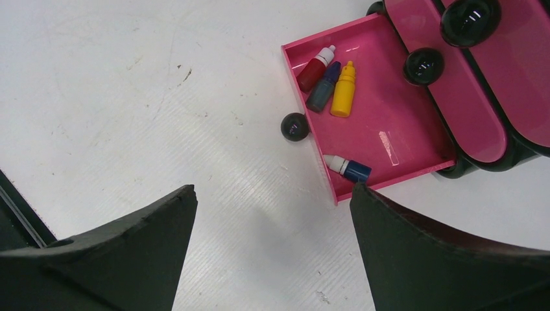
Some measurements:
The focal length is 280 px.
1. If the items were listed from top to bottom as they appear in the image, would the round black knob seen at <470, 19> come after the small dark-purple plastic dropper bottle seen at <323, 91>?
No.
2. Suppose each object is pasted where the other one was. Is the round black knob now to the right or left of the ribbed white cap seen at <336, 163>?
Left.
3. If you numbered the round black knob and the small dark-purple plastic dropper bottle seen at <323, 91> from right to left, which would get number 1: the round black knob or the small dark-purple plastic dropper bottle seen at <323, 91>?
The round black knob.
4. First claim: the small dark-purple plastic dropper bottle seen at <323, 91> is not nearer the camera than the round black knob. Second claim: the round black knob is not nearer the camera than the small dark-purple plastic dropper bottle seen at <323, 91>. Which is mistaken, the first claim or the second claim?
The second claim.
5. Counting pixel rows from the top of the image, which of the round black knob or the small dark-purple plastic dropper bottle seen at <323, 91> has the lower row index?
The round black knob.
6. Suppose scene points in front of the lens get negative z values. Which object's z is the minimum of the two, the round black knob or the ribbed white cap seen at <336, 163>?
The ribbed white cap.
